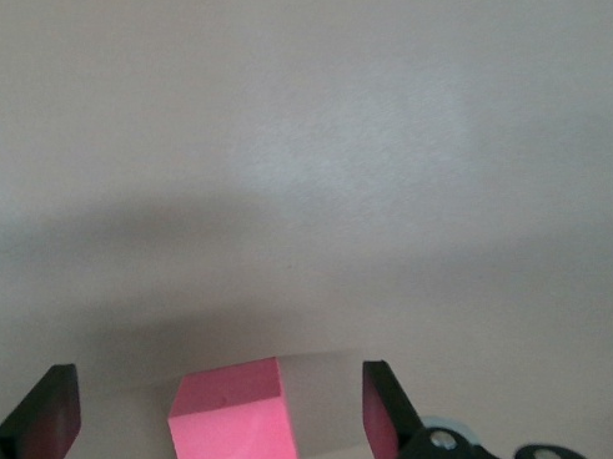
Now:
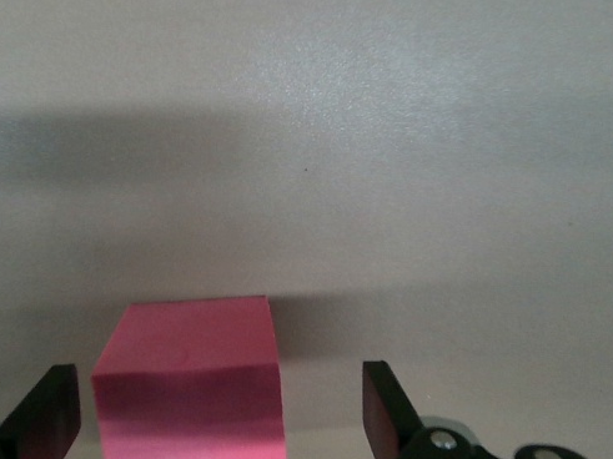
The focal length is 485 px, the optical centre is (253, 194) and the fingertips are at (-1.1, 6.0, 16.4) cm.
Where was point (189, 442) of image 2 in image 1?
[233, 457]
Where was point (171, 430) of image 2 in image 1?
[221, 451]
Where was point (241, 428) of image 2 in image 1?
[266, 444]
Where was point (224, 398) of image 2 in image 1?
[253, 425]
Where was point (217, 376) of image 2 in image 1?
[247, 410]
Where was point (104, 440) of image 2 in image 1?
out of view
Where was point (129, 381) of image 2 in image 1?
[191, 421]
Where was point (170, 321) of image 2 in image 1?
[212, 381]
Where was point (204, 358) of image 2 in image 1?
[236, 400]
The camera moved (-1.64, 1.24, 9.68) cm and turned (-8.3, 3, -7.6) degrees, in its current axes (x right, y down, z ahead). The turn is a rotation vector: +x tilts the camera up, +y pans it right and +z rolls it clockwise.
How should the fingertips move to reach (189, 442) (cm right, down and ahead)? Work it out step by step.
In image 1: (233, 457)
Lens distortion: small
Corrected for the turn = (233, 457) rotated by (8.3, -3, 7.6) degrees = (181, 367)
Parallax in y = 367 − 442 = -75 px
Pixels from centre = 367 − 194 = 173 px
Depth = (focal length × move down − pixels from centre × move ahead) ÷ parallax = (485 × 1.24 − 173 × 9.68) ÷ (-75) = (601.4 − 1674.64) ÷ (-75) = -1073.24 ÷ (-75) = 14.3 cm
Right of the camera = (x − centre x) × depth ÷ focal length = (189 − 253) × 14.3 ÷ 485 = -1.9 cm
Down from the camera = (y − centre y) × depth ÷ focal length = (442 − 194) × 14.3 ÷ 485 = 7.3 cm
From the fingertips = (right, down, depth) − fingertips = (-1.9, 7.3, 14.3) − (-1.1, 6.0, 16.4) = (-0.8, 1.3, -2.1) cm
Between the fingers? maybe
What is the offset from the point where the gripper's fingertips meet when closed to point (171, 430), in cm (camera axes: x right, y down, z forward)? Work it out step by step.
In image 1: (221, 451)
Lens distortion: small
Corrected for the turn = (221, 451) rotated by (8.3, -3, 7.6) degrees = (171, 361)
Parallax in y = 361 − 430 = -69 px
Pixels from centre = 361 − 194 = 167 px
Depth = (focal length × move down − pixels from centre × move ahead) ÷ parallax = (485 × 1.24 − 167 × 9.68) ÷ (-69) = (601.4 − 1616.56) ÷ (-69) = -1015.16 ÷ (-69) = 14.7 cm
Right of the camera = (x − centre x) × depth ÷ focal length = (171 − 253) × 14.7 ÷ 485 = -2.5 cm
Down from the camera = (y − centre y) × depth ÷ focal length = (430 − 194) × 14.7 ÷ 485 = 7.2 cm
From the fingertips = (right, down, depth) − fingertips = (-2.5, 7.2, 14.7) − (-1.1, 6.0, 16.4) = (-1.4, 1.2, -1.7) cm
Between the fingers? maybe
